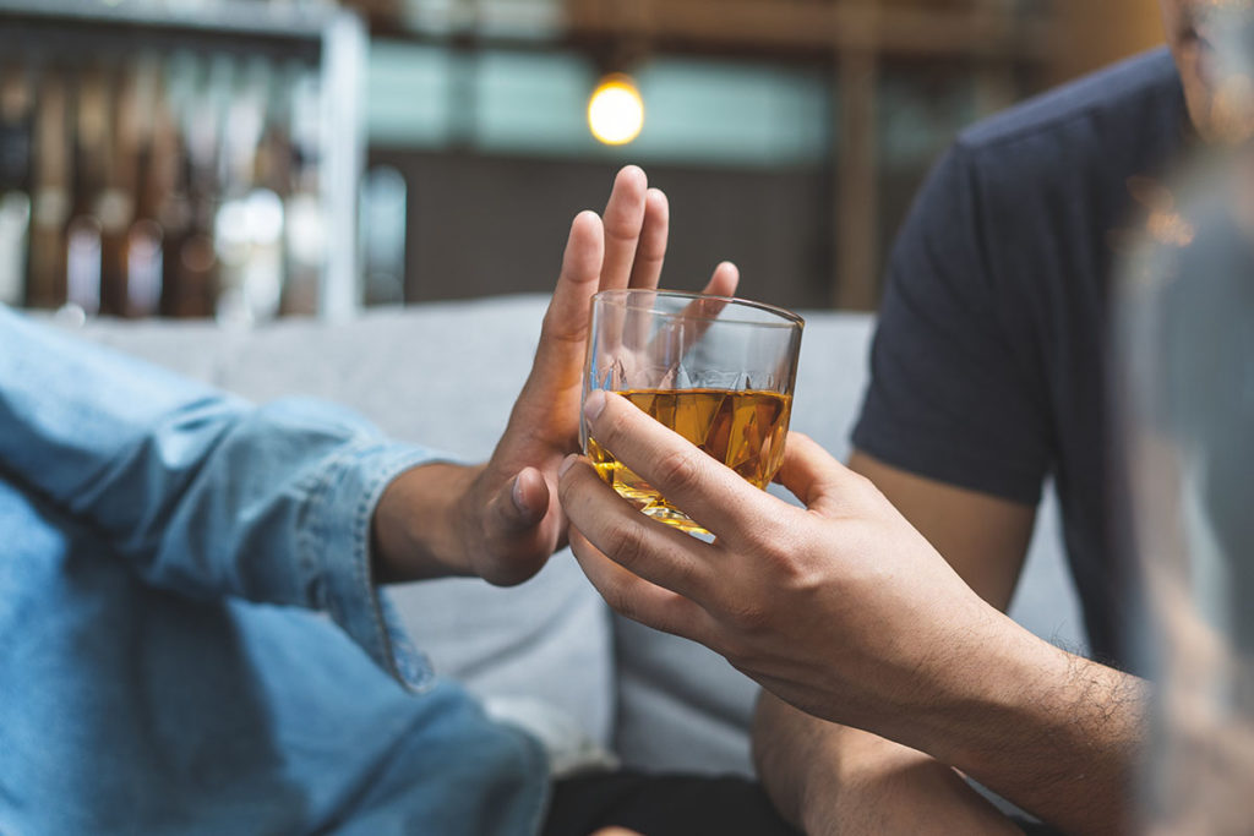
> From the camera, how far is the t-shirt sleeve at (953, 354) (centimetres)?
104.1 cm
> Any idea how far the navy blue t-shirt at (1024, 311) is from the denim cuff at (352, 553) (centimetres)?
43.6 cm
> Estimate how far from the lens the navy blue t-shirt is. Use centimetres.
103.2 cm
